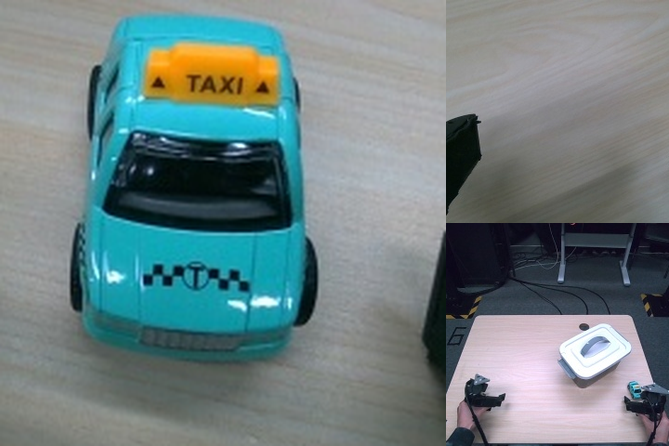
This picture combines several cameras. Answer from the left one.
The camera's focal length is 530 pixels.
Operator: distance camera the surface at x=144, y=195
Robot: about 8.1 cm
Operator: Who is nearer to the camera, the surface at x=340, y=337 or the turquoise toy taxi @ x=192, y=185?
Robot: the turquoise toy taxi @ x=192, y=185
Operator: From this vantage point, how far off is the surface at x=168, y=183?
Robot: about 8.1 cm
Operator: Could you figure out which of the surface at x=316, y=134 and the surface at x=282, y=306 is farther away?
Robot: the surface at x=316, y=134
